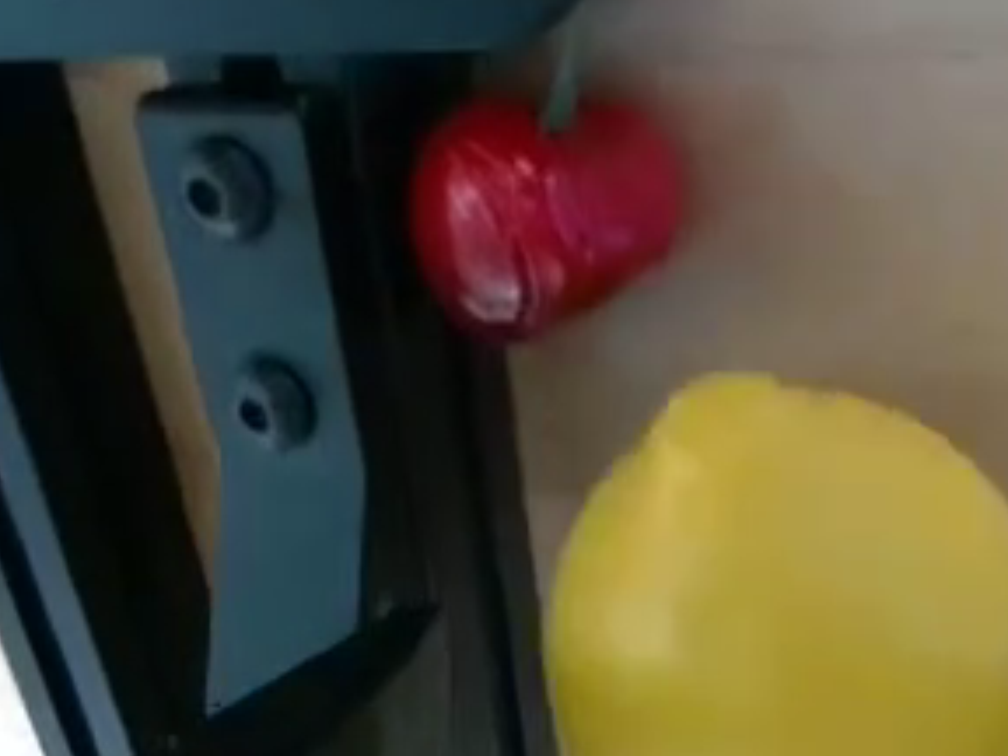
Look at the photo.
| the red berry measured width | 1.7 cm |
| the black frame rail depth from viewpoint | 10.2 cm |
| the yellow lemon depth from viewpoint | 9.1 cm |
